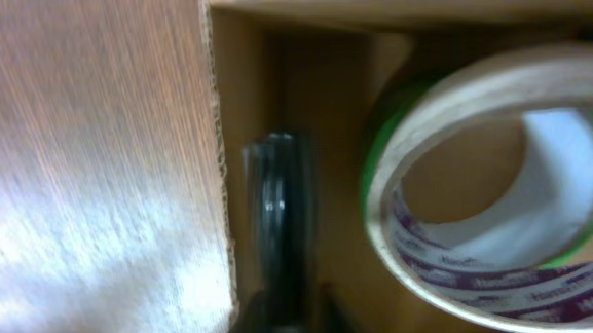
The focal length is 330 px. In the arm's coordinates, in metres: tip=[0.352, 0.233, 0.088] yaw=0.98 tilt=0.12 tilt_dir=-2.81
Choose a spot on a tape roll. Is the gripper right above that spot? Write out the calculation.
Tape roll: pixel (551, 301)
Where the gripper would land: (311, 185)
Offset right in the picture ≈ 0.083 m
Offset up in the picture ≈ -0.007 m
Picture right, in the arm's axes = (cos(yaw), sin(yaw)) = (cos(0.98), sin(0.98)) = (0.557, 0.830)
Picture up, in the arm's axes = (-sin(yaw), cos(yaw)) = (-0.830, 0.557)
Move = offset right × picture right + offset up × picture up = 0.083 × (0.557, 0.830) + (-0.007) × (-0.830, 0.557) = (0.052, 0.065) m
New position = tip + move = (0.352, 0.233) + (0.052, 0.065) = (0.404, 0.298) m
Length of the move = √(0.052² + 0.065²) = 0.083 m
Lined up (within 0.02 m)? 0.083 ≥ 0.02, so no
